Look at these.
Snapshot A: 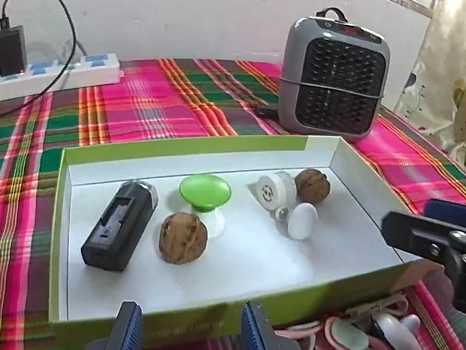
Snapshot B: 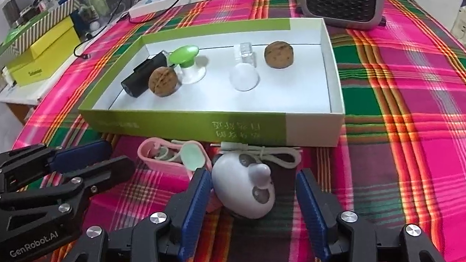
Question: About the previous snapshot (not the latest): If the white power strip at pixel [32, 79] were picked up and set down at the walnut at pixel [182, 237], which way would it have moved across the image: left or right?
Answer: right

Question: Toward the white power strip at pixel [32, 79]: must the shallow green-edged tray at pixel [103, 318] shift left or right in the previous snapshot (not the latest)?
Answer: left

